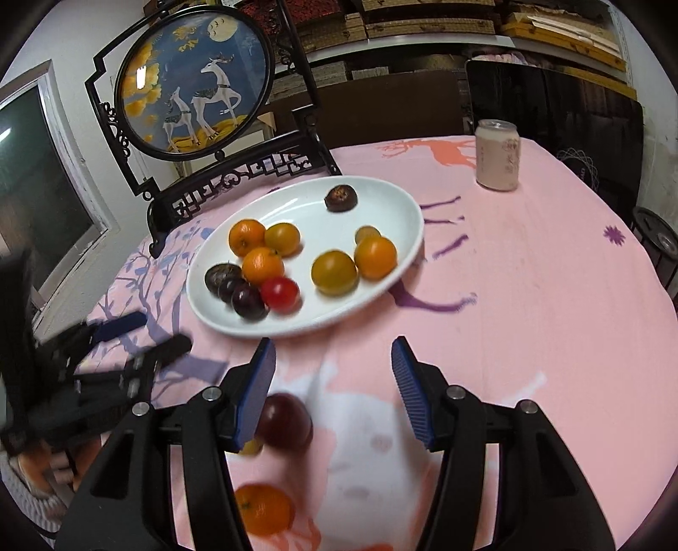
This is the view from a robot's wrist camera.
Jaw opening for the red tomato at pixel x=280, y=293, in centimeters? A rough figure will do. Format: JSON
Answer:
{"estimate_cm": 3}
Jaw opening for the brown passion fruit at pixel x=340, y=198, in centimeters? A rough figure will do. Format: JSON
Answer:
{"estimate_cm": 4}
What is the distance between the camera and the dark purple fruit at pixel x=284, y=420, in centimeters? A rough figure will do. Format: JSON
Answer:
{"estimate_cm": 13}
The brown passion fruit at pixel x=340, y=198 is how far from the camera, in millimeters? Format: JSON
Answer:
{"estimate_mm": 313}
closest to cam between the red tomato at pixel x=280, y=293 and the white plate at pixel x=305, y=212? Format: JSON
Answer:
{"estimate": "red tomato"}
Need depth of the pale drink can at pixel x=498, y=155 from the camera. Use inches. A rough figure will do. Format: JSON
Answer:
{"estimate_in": 10}
